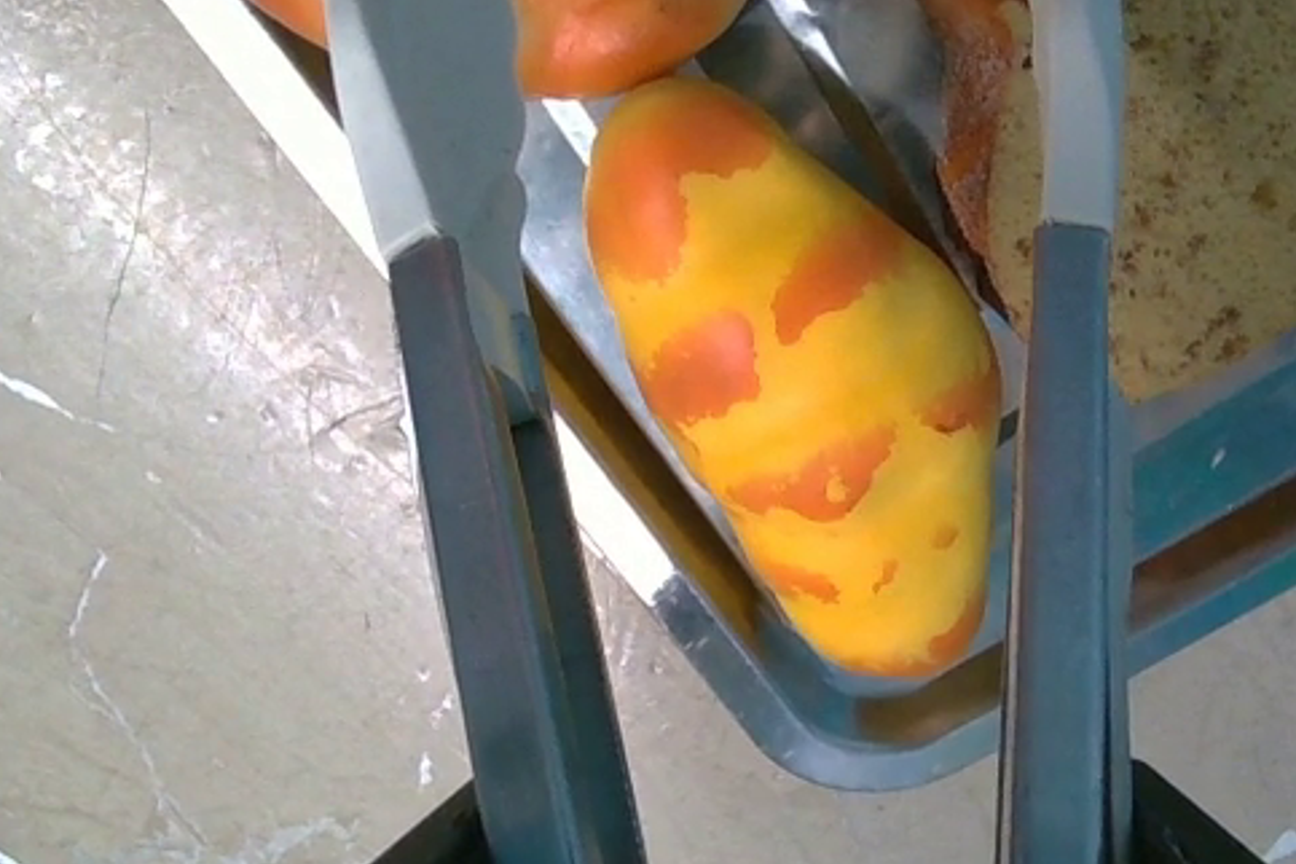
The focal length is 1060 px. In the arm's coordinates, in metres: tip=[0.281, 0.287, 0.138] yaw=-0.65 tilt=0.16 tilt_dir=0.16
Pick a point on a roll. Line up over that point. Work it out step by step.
Roll: at (798, 368)
Spot straight below the gripper: (755, 456)
Gap right in the image ≈ 0.008 m
Gap up in the image ≈ 0.016 m
Image right, in the arm's axes = (cos(yaw), sin(yaw)) = (cos(-0.65), sin(-0.65)) = (0.796, -0.605)
Image up, in the arm's axes = (-sin(yaw), cos(yaw)) = (0.605, 0.796)
Move = gap right × image right + gap up × image up = 0.008 × (0.796, -0.605) + 0.016 × (0.605, 0.796) = (0.016, 0.008) m
Target = tip + move = (0.281, 0.287) + (0.016, 0.008) = (0.297, 0.295) m
Length of the move = √(0.016² + 0.008²) = 0.018 m
Lined up before the move (within 0.02 m)? 0.018 < 0.02, so yes
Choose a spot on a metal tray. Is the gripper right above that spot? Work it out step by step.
Metal tray: at (851, 752)
Spot straight below the gripper: (755, 456)
Gap right in the image ≈ 0.021 m
Gap up in the image ≈ -0.085 m
Image right, in the arm's axes = (cos(yaw), sin(yaw)) = (cos(-0.65), sin(-0.65)) = (0.796, -0.605)
Image up, in the arm's axes = (-sin(yaw), cos(yaw)) = (0.605, 0.796)
Move = gap right × image right + gap up × image up = 0.021 × (0.796, -0.605) + (-0.085) × (0.605, 0.796) = (-0.035, -0.080) m
Target = tip + move = (0.281, 0.287) + (-0.035, -0.080) = (0.246, 0.207) m
Length of the move = √((-0.035)² + (-0.080)²) = 0.087 m
Lined up (within 0.02 m)? 0.087 ≥ 0.02, so no
